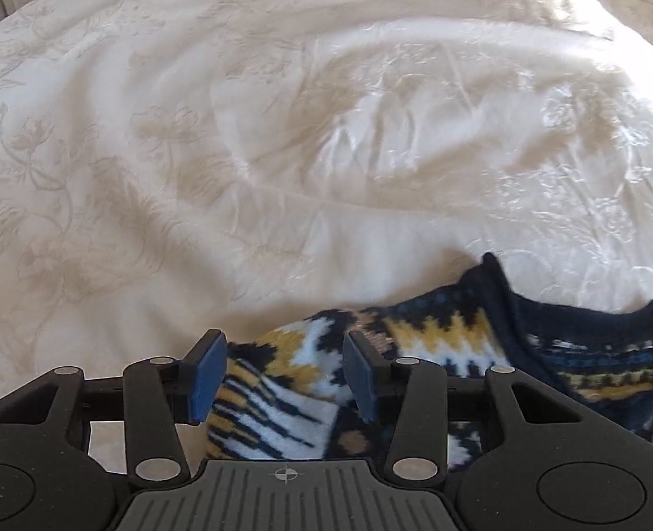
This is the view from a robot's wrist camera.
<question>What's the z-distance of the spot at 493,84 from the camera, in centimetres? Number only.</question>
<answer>42</answer>
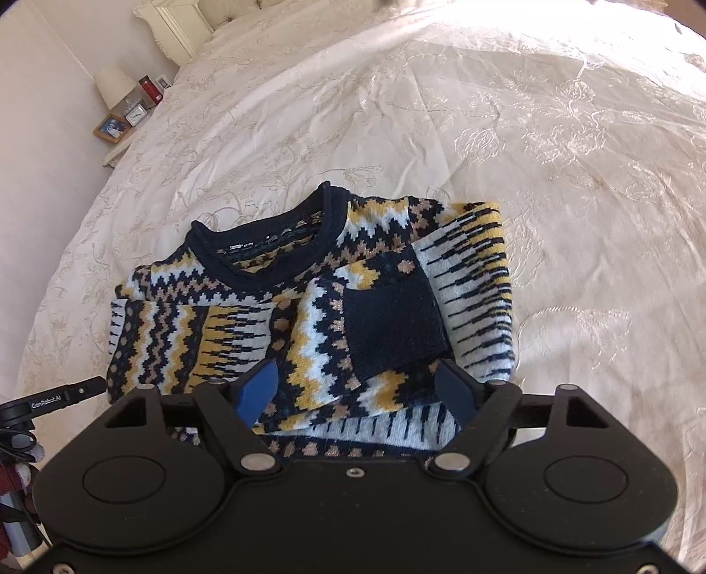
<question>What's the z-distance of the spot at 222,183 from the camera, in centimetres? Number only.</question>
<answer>41</answer>
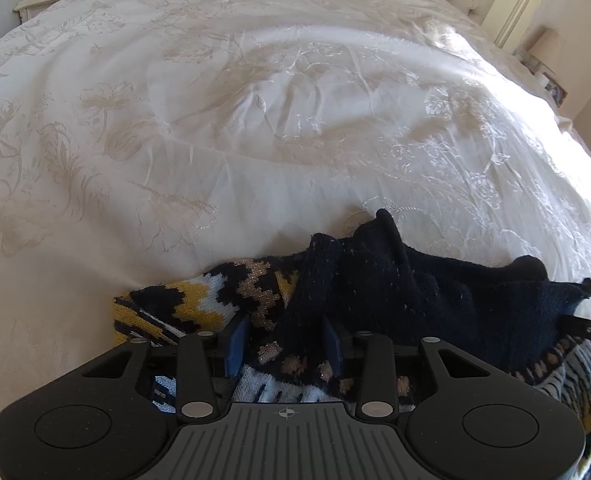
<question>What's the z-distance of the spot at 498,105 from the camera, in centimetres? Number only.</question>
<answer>47</answer>
